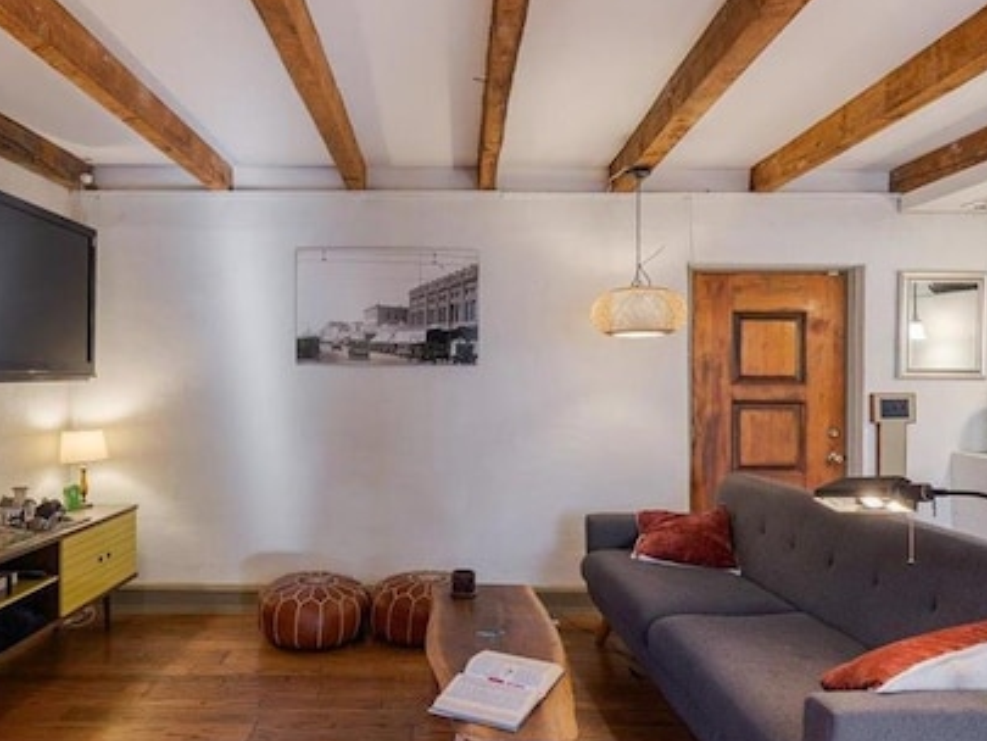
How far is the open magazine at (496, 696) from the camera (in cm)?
205.1
